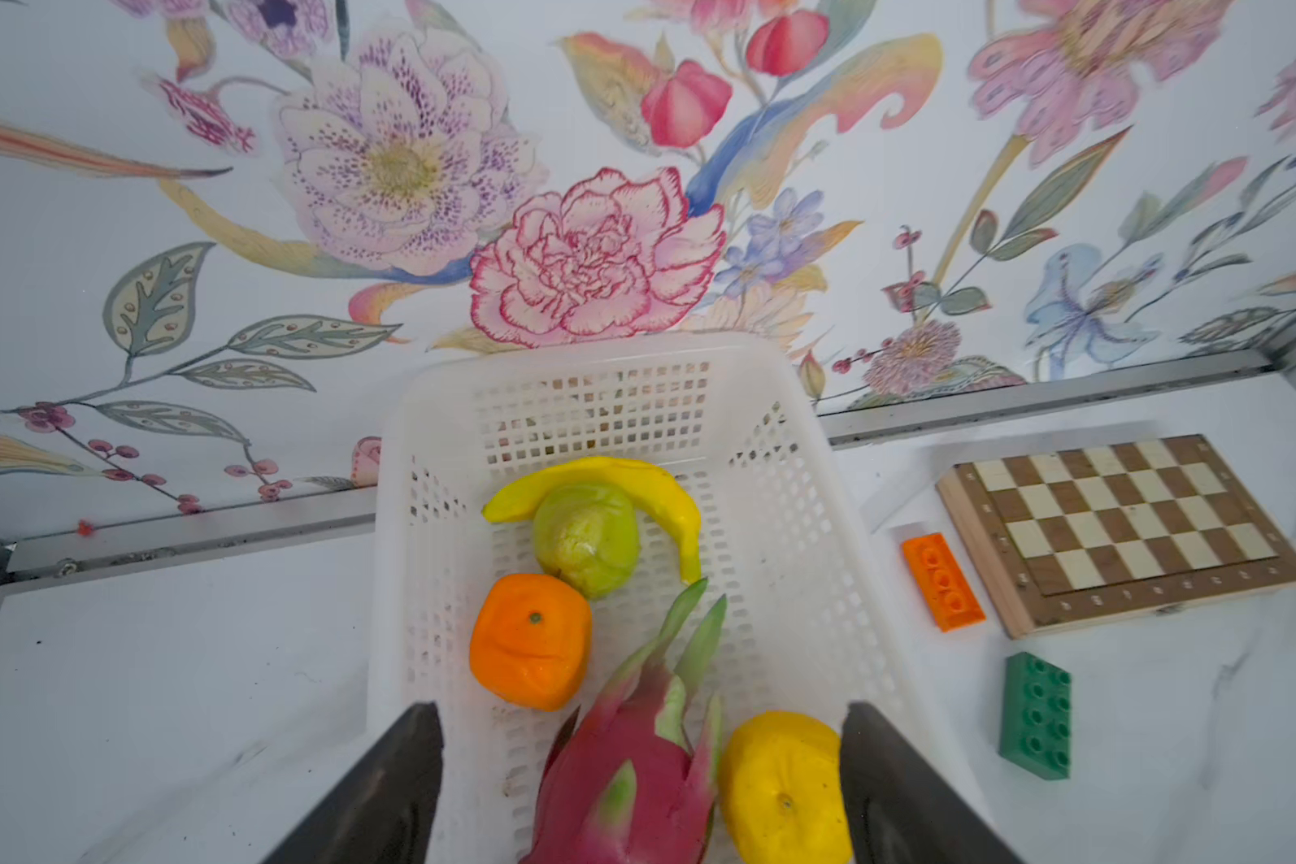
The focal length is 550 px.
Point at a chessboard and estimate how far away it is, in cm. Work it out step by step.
Location: (1106, 531)
Edges: (1111, 445), (1139, 614)
Apparent span = √((1139 − 1111)² + (614 − 445)²) = 171 px
Real span ≈ 13.3 cm
Depth = focal length × real span ÷ apparent span = 550 × 13.3 ÷ 171 = 42.8 cm
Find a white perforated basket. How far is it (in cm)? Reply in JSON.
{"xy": [694, 403], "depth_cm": 41.0}
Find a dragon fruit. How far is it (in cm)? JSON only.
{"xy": [629, 786], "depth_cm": 25.1}
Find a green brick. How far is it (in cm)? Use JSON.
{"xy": [1036, 708], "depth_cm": 34.9}
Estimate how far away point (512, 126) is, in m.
0.256
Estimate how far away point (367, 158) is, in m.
0.251
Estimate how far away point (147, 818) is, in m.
0.303
